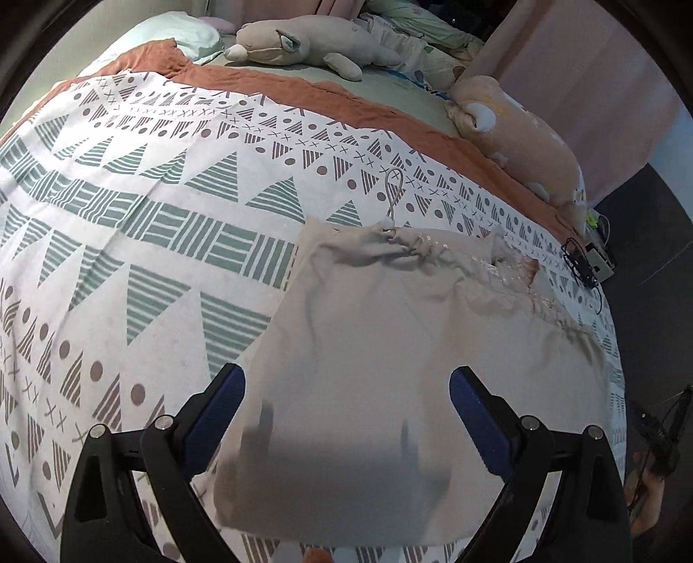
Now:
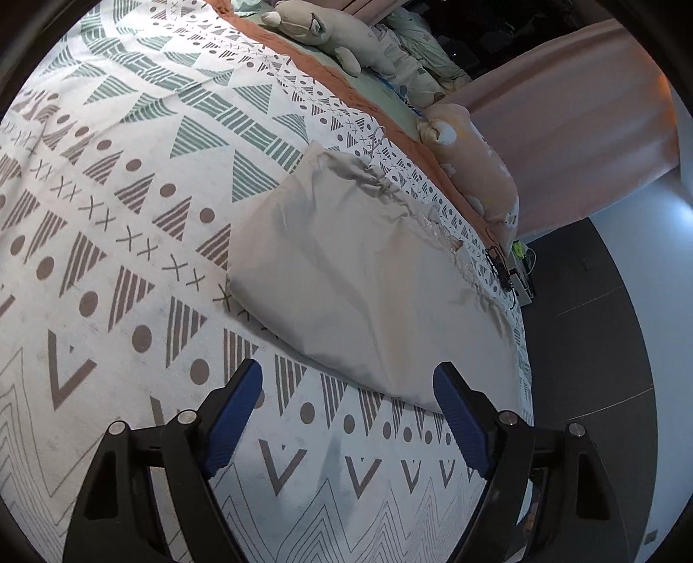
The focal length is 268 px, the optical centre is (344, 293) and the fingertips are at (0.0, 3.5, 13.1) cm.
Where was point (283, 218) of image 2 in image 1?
[280, 381]
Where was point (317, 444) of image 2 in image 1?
out of view
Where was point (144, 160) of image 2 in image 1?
[102, 360]
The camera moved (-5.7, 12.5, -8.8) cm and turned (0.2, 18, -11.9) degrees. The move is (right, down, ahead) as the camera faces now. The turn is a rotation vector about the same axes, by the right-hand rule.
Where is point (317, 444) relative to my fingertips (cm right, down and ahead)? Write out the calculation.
Match in image 1: out of view, so can't triangulate
Depth by eye ≈ 18.1 cm
Right of the camera ≈ -2.1 cm
Down from the camera ≈ 11.5 cm
Offset = (right, down, depth) - fingertips = (-2.1, 11.5, 18.1) - (0.0, 3.5, 13.1) = (-2.1, 8.0, 5.0) cm
If I closed now, would that point be between the fingertips? no
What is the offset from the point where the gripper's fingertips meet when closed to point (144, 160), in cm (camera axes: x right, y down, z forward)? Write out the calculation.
Match in image 1: (102, 360)
Lens distortion: too large to triangulate
Depth by eye ≈ 16.4 cm
Right of the camera ≈ -17.6 cm
Down from the camera ≈ -11.8 cm
Offset = (right, down, depth) - fingertips = (-17.6, -11.8, 16.4) - (0.0, 3.5, 13.1) = (-17.6, -15.3, 3.3) cm
If I closed now, would that point be between the fingertips? no
